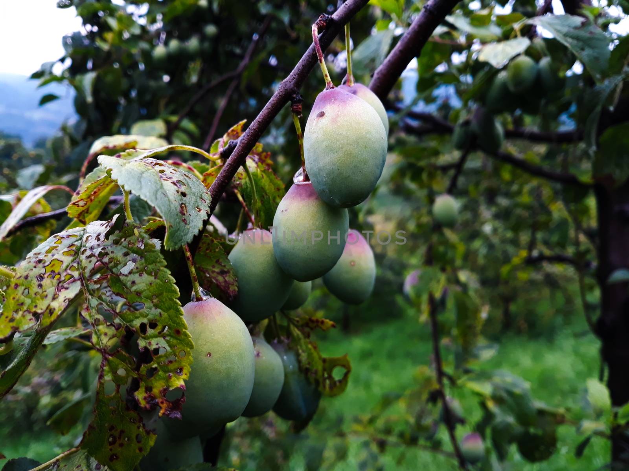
[request] Give the 3D distance separating the unripe plum near <214, 370> and the leaf with holes near <137, 308>.
A: 7.0 centimetres
B: 15.2 centimetres
C: 3.2 centimetres
[reply] C
[request] Tell me how far into the scene the leaf with holes near <137, 308> sits, measured from the camera.
A: 19.1 centimetres
B: 8.9 centimetres
[reply] A
[request] Tell me the distance between the camera and the unripe plum near <214, 370>.
A: 11.8 centimetres
B: 19.6 centimetres
C: 32.6 centimetres
D: 54.3 centimetres
[reply] B
[request] Checking: how far is the plum tree branch near <501, 155> from the green leaf near <163, 193>?
A: 9.9 centimetres
B: 20.2 centimetres
C: 41.0 centimetres
[reply] C
